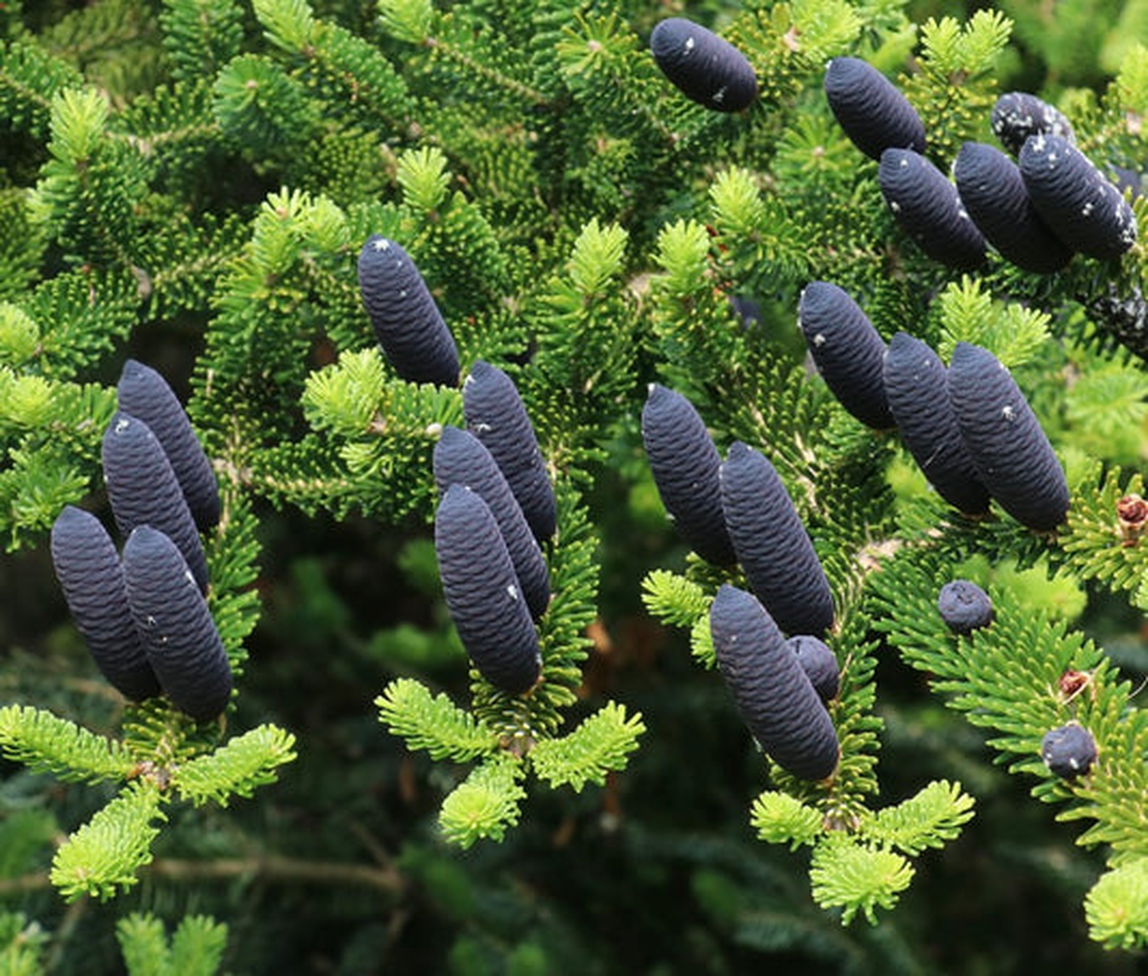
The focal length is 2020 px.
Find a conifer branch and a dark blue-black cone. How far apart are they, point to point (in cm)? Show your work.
Conifer branch: pixel (235, 765), depth ≈ 60.1 cm
Dark blue-black cone: pixel (485, 593), depth ≈ 58.9 cm
Difference across the image ≈ 9.1 cm
Depth difference = 60.1 - 58.9 = 1.2 cm
Total distance = sqrt(difference across the image^2 + depth difference^2) = sqrt(9.1^2 + 1.2^2) = 9.2 cm
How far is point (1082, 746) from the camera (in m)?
0.58
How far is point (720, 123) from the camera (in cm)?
74.1
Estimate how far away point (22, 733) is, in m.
0.60
